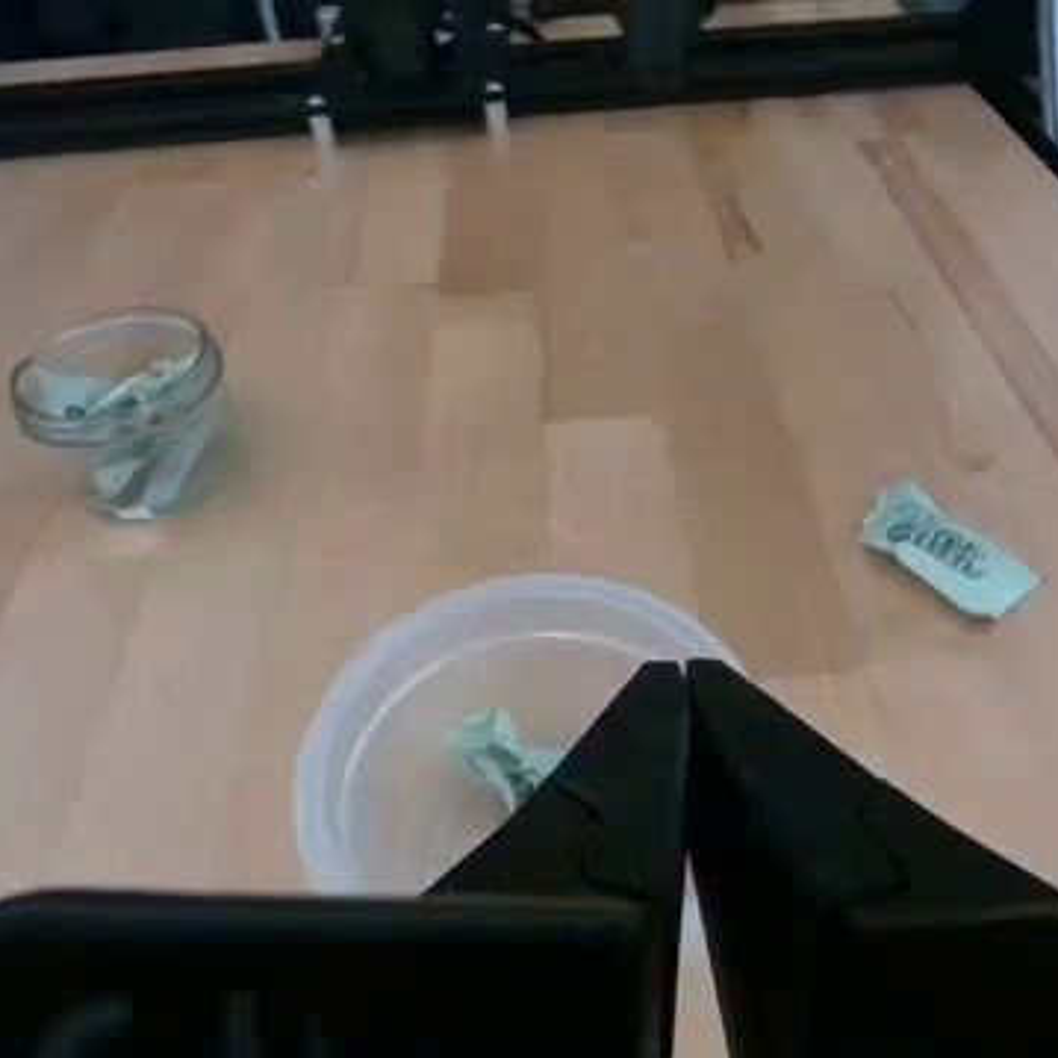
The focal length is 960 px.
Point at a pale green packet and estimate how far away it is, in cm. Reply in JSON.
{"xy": [947, 555], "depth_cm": 31.3}
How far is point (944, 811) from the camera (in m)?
0.25
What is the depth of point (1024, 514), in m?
0.33
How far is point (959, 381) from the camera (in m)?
0.39
